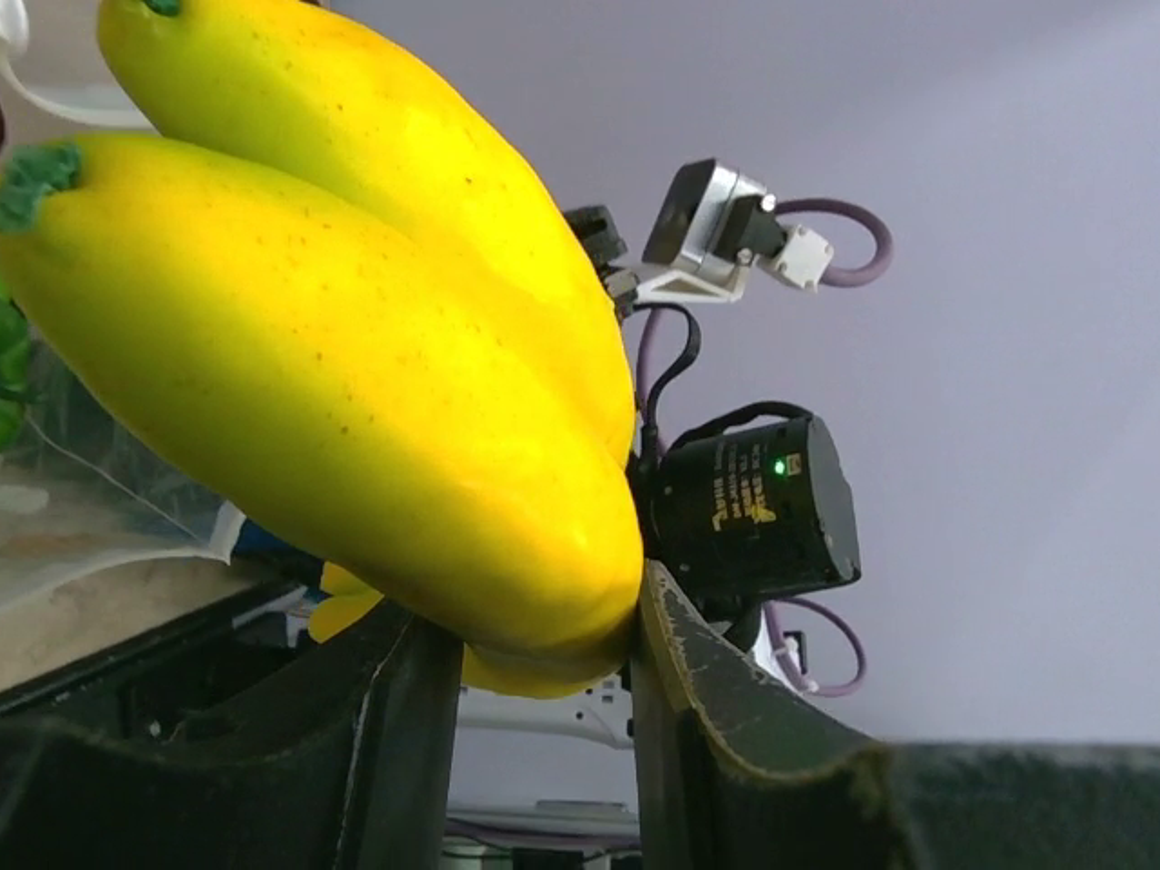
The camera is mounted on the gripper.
The longest side of the yellow banana at (325, 385) is approximately 8.3 cm.
Measured across, the yellow banana at (325, 385) comes to 3.2 cm.
